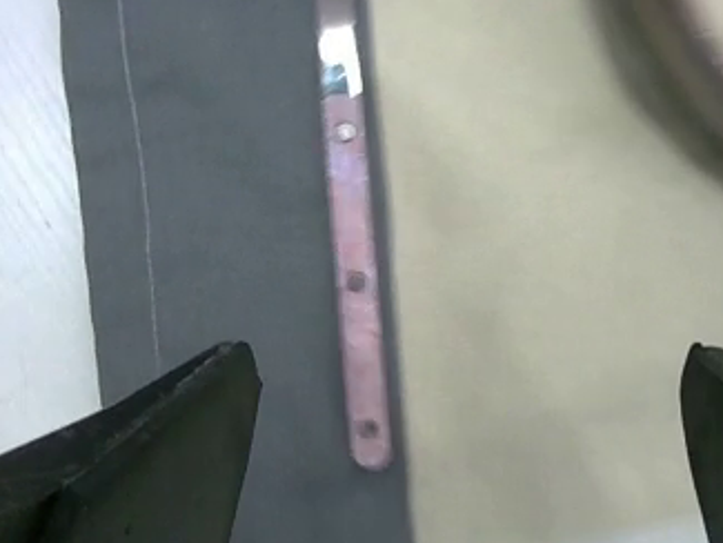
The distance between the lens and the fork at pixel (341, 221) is 11 in.
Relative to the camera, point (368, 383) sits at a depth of 11 in.
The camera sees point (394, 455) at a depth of 11 in.
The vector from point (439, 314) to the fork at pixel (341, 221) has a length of 2 in.
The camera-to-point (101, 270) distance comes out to 12 in.
